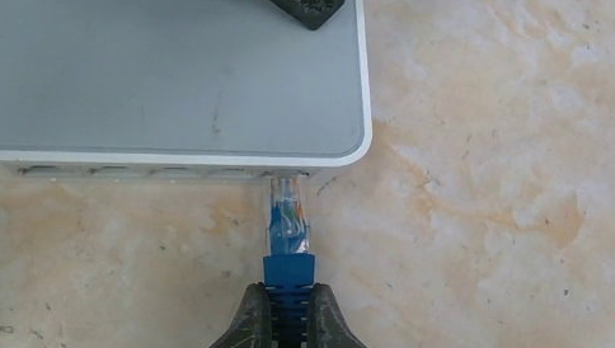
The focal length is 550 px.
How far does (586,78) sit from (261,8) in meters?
0.127

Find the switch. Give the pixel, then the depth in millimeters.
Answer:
[151, 41], 137 millimeters

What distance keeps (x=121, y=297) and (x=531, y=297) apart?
0.126 metres

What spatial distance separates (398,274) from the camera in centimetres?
16.4

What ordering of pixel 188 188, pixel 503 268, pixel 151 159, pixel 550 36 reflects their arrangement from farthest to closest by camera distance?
pixel 550 36, pixel 503 268, pixel 188 188, pixel 151 159

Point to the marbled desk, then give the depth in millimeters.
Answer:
(534, 168), 187 millimeters

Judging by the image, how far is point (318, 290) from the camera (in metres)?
0.134

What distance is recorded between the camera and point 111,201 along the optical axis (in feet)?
0.481

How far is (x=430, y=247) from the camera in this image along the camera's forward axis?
0.554 ft

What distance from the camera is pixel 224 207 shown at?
154 mm

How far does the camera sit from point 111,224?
0.477 ft

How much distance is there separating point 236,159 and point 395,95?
2.58 inches

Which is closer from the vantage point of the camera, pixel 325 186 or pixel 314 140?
pixel 314 140

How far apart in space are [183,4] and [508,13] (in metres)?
0.119

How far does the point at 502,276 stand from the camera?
17.3 centimetres

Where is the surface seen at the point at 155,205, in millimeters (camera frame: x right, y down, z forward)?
(-41, 9, 150)

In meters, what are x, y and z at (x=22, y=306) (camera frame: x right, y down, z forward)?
(-0.071, 0.033, 0.134)

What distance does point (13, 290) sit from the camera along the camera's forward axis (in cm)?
13.5

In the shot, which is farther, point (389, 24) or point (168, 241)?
point (389, 24)

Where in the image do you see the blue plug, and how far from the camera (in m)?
(287, 217), 0.143 m
